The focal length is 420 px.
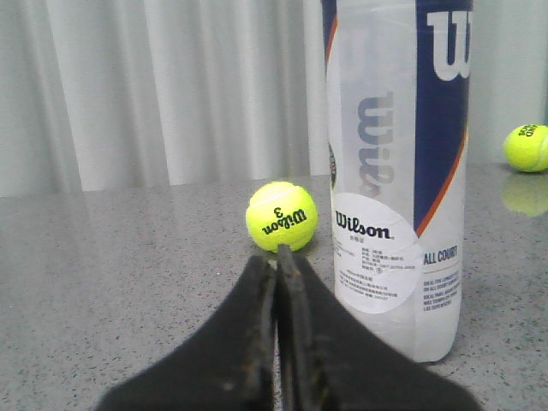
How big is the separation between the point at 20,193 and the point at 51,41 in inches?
10.04

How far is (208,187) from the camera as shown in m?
0.659

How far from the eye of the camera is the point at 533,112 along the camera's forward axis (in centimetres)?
63.6

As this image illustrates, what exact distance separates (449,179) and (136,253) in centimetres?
32.9

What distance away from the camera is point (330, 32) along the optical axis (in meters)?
0.214

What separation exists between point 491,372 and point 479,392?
20mm

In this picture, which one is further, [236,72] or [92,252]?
[236,72]

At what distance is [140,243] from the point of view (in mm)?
460

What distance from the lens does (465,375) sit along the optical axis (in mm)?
236

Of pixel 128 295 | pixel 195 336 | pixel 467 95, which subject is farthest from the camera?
pixel 128 295

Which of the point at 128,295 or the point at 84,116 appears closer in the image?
the point at 128,295

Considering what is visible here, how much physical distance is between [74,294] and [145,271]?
2.42 inches

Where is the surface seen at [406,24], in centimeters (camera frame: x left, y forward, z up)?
(-5.9, 19.0, 7.3)

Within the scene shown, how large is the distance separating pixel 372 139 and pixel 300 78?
462mm

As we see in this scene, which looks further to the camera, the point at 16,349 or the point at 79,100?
the point at 79,100

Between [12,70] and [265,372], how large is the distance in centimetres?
74.2

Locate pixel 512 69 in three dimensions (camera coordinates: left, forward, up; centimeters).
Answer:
(-35.4, 63.1, 17.4)

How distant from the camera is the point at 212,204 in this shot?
57.4cm

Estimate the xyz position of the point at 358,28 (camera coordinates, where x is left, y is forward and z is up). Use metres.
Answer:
(-0.039, 0.198, 0.074)

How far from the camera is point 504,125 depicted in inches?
25.86

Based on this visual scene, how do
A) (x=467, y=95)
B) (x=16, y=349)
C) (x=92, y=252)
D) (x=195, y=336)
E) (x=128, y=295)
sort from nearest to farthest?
(x=195, y=336) → (x=467, y=95) → (x=16, y=349) → (x=128, y=295) → (x=92, y=252)

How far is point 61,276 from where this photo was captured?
1.311ft

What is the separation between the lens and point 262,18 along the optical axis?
2.024ft
